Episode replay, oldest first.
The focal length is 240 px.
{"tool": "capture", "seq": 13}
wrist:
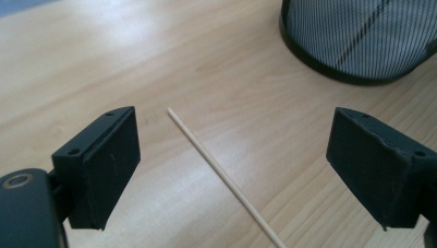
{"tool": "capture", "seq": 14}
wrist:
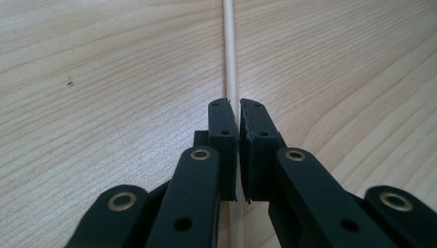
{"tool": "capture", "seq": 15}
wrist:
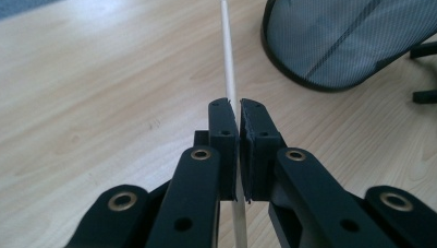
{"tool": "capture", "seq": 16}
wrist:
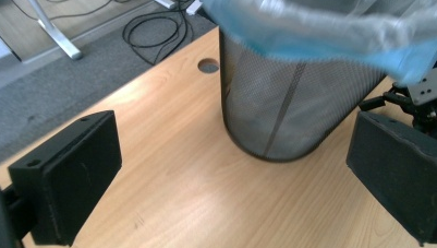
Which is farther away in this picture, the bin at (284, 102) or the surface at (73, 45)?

surface at (73, 45)

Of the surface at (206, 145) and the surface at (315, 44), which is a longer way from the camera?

surface at (206, 145)

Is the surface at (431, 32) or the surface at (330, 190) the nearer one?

surface at (431, 32)

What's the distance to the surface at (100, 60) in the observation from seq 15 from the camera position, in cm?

31.2

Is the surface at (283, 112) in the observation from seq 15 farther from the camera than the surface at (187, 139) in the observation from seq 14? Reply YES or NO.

YES

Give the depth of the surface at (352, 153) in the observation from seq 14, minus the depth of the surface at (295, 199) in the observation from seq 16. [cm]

-24.0

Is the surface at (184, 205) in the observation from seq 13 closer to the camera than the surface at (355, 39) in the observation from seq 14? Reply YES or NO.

NO

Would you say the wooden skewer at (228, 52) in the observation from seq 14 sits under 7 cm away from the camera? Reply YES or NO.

NO

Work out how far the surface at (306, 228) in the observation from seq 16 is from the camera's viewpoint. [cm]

34.2

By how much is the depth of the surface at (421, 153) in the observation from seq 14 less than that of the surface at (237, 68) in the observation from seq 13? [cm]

15.3

